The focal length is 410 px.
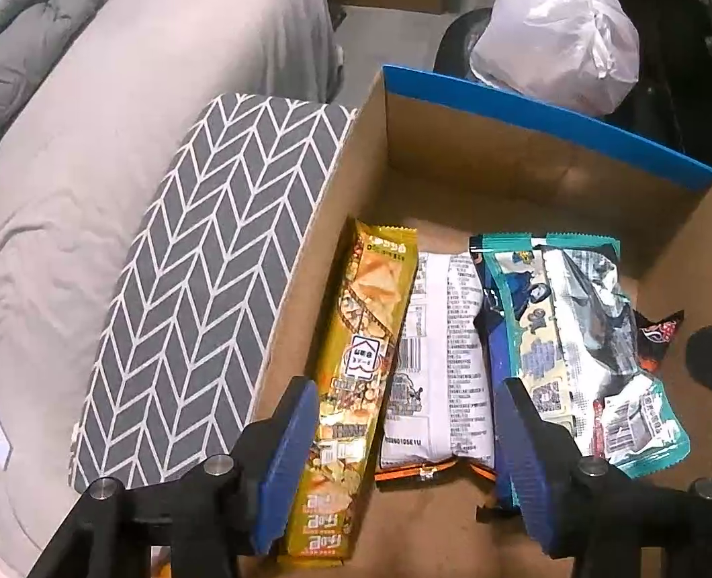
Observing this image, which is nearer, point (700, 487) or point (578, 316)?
point (700, 487)

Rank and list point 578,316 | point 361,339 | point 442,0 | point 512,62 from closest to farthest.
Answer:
point 578,316
point 361,339
point 512,62
point 442,0

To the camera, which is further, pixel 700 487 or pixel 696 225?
pixel 696 225

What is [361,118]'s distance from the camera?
0.677 feet

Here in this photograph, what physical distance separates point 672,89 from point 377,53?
977 millimetres

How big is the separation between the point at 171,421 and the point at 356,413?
5.87 inches

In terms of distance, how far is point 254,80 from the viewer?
780mm

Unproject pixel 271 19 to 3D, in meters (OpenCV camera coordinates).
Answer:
(-0.207, -0.593, 0.764)

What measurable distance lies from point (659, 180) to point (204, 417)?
1.140 feet

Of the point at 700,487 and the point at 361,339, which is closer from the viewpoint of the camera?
the point at 700,487

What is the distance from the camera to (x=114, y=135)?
0.667m

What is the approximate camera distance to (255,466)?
82mm

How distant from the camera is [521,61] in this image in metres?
0.469

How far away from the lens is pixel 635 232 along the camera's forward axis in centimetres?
26.4

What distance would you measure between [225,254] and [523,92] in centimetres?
45.2

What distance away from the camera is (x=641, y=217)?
0.798 ft

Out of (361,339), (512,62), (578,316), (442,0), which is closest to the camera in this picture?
(578,316)

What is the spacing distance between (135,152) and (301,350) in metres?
0.649

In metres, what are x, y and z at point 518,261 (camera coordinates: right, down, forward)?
(0.092, -0.015, 0.220)

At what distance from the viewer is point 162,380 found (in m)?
0.282

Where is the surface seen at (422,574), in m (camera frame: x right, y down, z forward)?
(0.039, 0.195, 0.230)

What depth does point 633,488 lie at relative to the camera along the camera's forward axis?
0.207 ft

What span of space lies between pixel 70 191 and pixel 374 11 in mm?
1226
